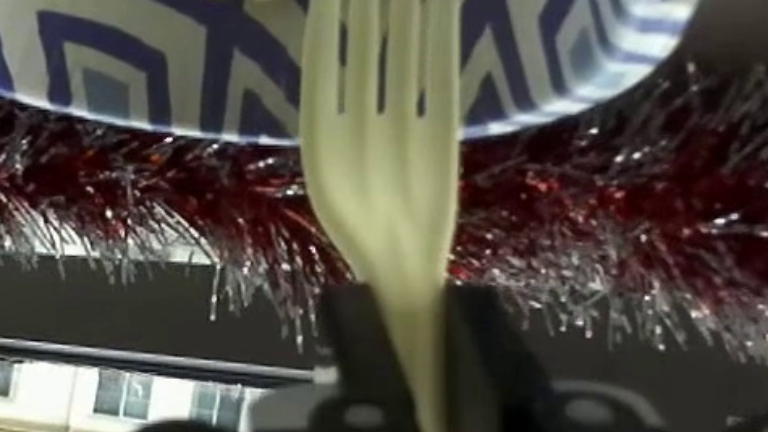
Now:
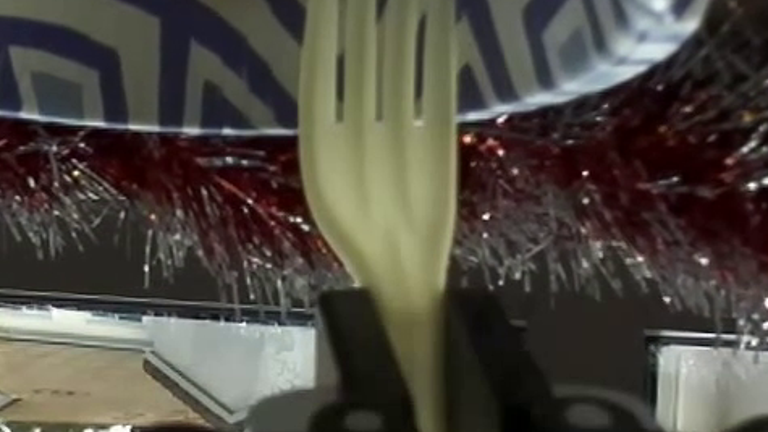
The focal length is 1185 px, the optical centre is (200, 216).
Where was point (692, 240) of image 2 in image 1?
[752, 283]
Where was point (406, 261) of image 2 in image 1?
moved
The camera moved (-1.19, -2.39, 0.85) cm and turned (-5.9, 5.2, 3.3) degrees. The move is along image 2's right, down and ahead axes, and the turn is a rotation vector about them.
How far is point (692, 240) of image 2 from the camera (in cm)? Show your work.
In image 1: (752, 283)
Lens distortion: small
With the camera's turn undone = (752, 283) rotated by (5.9, -5.2, -3.3) degrees = (626, 133)
Disparity in y = 133 - 240 = -107 px
Pixels from centre = 133 - 216 = -83 px
Depth = (focal length · move down - pixels from centre · move ahead) / disparity = (1185 · (-2.39) - (-83) · 0.85) / (-107) = (-2832.15 - (-70.55)) / (-107) = -2761.6 / (-107) = 25.8 cm
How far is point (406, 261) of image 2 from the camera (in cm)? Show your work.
In image 1: it moved, so can't triangulate
Depth ≈ 16.8 cm
